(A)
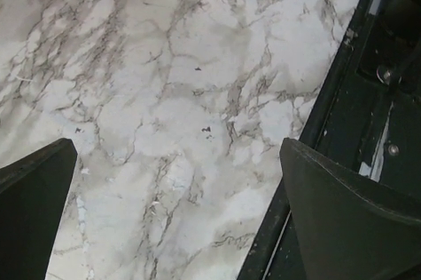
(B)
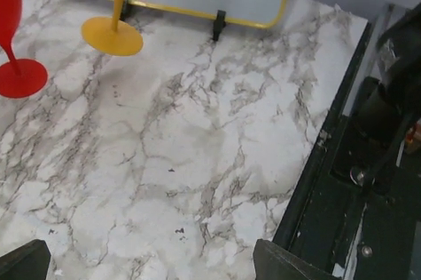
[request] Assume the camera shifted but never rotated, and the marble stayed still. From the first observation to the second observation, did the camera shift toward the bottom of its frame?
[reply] No
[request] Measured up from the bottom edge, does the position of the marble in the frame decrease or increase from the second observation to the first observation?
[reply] Increase
